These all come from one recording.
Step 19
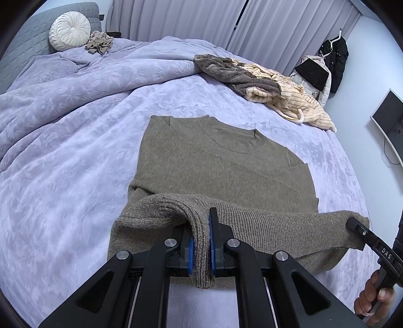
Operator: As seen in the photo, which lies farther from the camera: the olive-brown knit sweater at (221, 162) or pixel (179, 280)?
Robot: That would be the olive-brown knit sweater at (221, 162).
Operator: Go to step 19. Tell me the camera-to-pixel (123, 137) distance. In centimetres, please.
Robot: Depth: 28.8cm.
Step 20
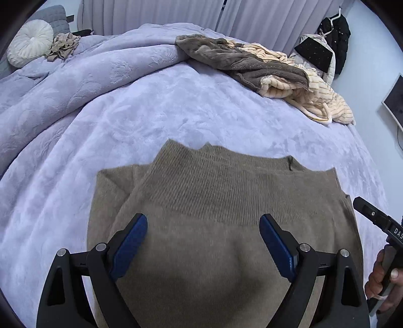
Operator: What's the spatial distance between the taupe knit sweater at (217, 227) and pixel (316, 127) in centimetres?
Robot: Just about 37.9cm.
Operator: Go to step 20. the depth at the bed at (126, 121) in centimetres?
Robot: 20.4cm from the camera.
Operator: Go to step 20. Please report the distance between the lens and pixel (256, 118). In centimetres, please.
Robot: Around 27.4cm.
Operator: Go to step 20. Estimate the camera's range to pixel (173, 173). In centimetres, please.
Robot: 17.5cm.
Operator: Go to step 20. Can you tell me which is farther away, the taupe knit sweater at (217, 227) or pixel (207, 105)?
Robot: The farther one is pixel (207, 105).
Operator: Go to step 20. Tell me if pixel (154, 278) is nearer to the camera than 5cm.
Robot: no
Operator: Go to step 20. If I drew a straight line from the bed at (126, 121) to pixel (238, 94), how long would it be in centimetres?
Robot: roughly 24.6cm
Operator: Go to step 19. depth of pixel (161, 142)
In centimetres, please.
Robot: Approximately 30.3cm.
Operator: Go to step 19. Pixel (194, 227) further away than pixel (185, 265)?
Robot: yes
